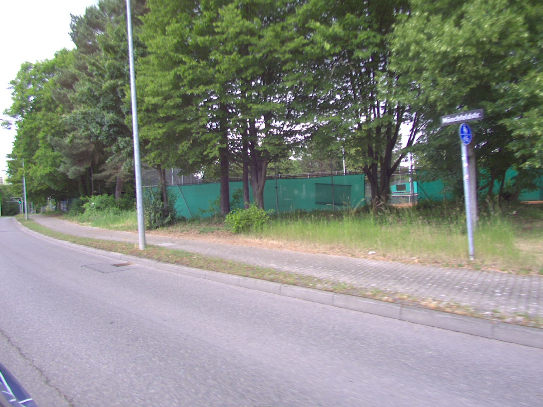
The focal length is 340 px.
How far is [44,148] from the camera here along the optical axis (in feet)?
94.0

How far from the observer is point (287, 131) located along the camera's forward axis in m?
12.1

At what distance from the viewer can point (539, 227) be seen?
978cm

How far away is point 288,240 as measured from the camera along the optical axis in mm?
10006

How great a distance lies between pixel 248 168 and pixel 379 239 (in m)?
8.62

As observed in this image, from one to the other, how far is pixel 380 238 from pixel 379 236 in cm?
35

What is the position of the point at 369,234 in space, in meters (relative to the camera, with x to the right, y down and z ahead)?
(2.60, 0.80, 9.07)

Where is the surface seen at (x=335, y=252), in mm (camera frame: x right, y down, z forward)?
(1575, 1177, 8408)

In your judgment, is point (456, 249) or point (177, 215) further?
point (177, 215)

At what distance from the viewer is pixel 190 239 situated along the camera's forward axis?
1234cm

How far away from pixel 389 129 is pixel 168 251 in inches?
395

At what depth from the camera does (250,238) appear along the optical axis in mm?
11000

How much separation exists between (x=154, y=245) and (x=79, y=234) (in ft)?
24.4

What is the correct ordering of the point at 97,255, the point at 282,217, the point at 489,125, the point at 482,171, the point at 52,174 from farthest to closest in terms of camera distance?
1. the point at 52,174
2. the point at 282,217
3. the point at 97,255
4. the point at 482,171
5. the point at 489,125

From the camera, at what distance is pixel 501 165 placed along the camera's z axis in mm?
12170

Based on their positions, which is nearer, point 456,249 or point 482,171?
point 456,249

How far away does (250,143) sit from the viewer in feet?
45.5

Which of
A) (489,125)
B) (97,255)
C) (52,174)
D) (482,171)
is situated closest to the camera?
(489,125)

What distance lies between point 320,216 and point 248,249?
5.46m

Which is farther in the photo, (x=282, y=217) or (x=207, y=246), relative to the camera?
(x=282, y=217)

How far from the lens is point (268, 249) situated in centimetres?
926

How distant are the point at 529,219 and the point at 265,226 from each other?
28.9 feet

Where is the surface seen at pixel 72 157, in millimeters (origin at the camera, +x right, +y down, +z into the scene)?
(-15046, -3374, 25282)
